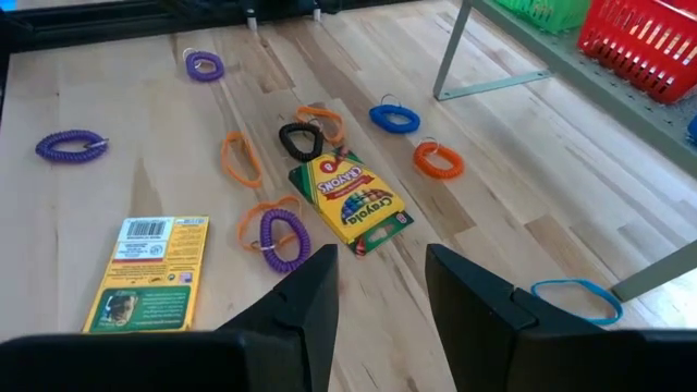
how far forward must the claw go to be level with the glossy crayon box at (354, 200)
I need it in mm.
Approx. 218 mm.
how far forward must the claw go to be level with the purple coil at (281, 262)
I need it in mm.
Approx. 159 mm.
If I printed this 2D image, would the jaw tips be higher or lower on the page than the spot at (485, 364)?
The jaw tips are higher in the 2D image.
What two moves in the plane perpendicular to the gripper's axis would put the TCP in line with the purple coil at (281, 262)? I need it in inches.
It's 2.9 in left and 4.0 in down.
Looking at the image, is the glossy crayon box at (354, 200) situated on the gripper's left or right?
From what I can see, left.
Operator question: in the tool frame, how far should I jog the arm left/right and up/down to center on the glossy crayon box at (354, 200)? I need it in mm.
Shift 12 mm left and 69 mm down.
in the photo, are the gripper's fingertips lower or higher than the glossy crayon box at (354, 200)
The gripper's fingertips are lower in the photo.
